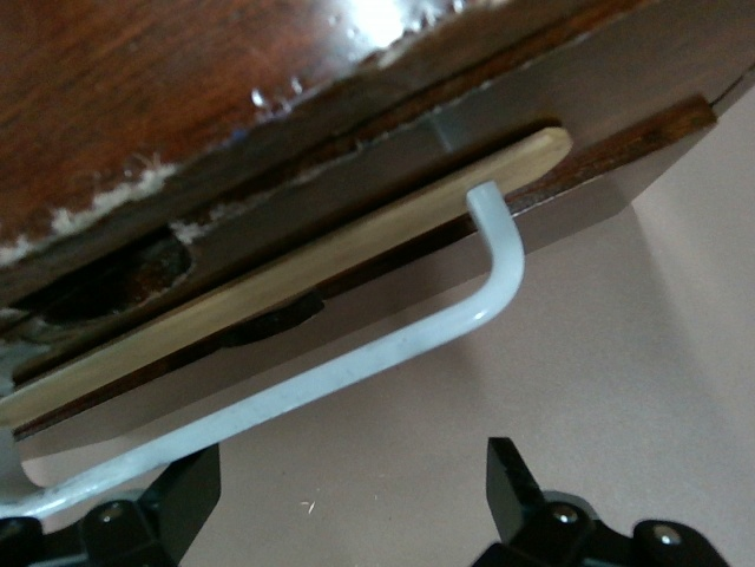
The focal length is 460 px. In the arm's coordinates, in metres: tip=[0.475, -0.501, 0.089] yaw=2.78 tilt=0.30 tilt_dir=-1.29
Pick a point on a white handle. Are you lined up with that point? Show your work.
White handle: at (388, 354)
Where the gripper would land: (395, 422)
Error right in the image: about 0.022 m
Error up in the image: about 0.037 m
Image right, in the arm's axes = (cos(yaw), sin(yaw)) = (cos(2.78), sin(2.78)) = (-0.935, 0.354)
Image up, in the arm's axes = (-sin(yaw), cos(yaw)) = (-0.354, -0.935)
Move = error right * image right + error up * image up = 0.022 * (-0.935, 0.354) + 0.037 * (-0.354, -0.935) = (-0.034, -0.027) m
New position = tip + move = (0.475, -0.501) + (-0.034, -0.027) = (0.441, -0.528) m
Distance to move = sqrt((-0.034)^2 + (-0.027)^2) = 0.043 m
Lined up (within 0.02 m)? 0.043 >= 0.02, so no
